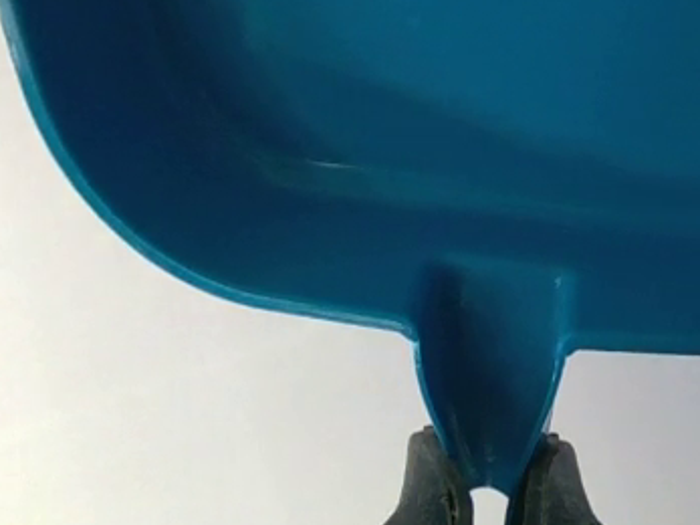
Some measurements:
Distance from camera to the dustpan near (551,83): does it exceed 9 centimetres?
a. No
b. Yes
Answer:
b.
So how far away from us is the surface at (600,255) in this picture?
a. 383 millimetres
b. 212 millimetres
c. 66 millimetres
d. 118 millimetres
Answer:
d.
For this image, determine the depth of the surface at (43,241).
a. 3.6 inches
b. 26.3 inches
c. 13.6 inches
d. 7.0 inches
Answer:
c.
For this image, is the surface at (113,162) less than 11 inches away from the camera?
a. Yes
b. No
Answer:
a.
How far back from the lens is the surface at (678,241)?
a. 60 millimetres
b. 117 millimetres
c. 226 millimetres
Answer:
b.
